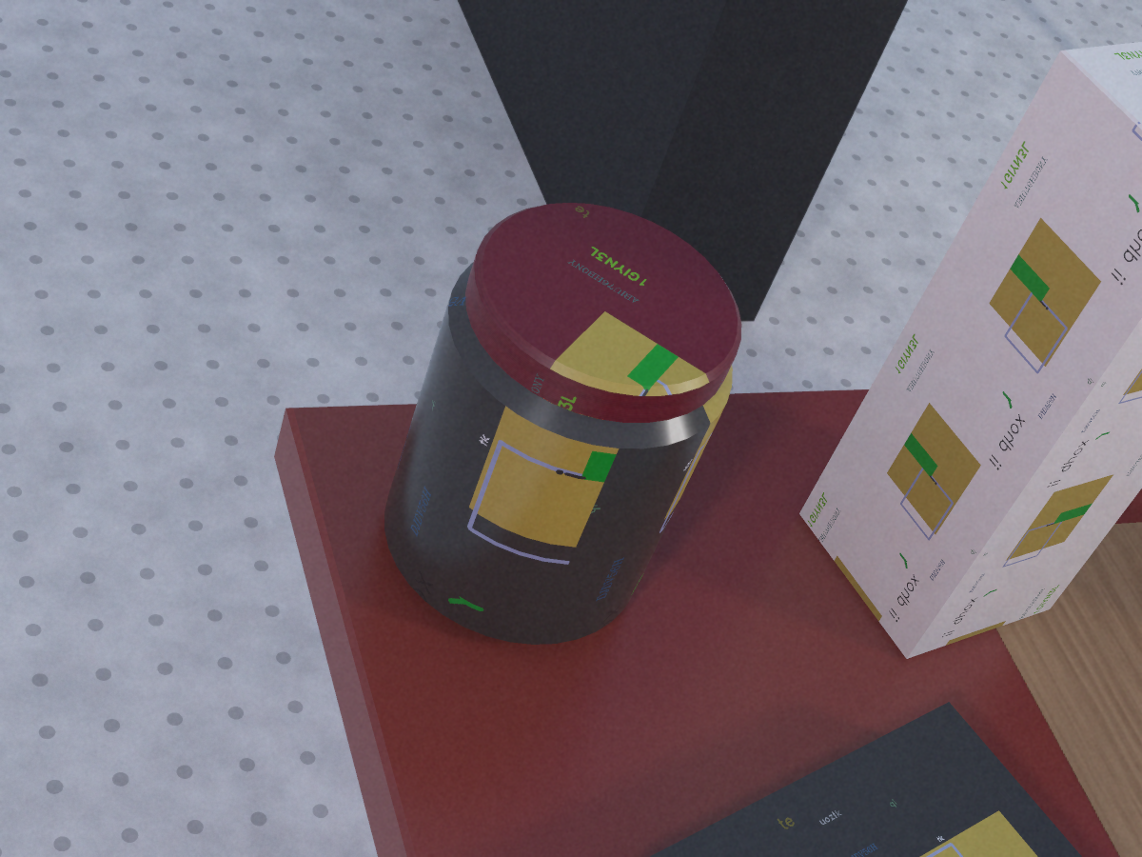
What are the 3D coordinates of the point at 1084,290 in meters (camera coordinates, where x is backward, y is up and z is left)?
(-0.512, 0.040, -0.150)

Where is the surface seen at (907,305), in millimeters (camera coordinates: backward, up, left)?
(-1907, 134, -366)

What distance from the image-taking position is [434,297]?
5.578ft

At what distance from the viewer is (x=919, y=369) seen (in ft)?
1.891

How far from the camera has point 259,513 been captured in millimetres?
1454

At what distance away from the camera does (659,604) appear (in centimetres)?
59.7

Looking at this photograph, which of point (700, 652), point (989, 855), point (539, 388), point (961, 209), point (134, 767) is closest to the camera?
point (539, 388)

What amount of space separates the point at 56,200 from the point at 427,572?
1205 millimetres

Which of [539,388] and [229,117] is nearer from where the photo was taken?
[539,388]

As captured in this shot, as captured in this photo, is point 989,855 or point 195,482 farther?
point 195,482

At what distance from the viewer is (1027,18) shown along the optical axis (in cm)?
244.8

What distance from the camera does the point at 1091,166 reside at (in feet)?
1.646

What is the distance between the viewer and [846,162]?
206.8cm

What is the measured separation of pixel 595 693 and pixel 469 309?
0.449ft

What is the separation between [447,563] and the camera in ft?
1.790

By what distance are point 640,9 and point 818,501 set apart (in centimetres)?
107.5

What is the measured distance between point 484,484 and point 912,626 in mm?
175
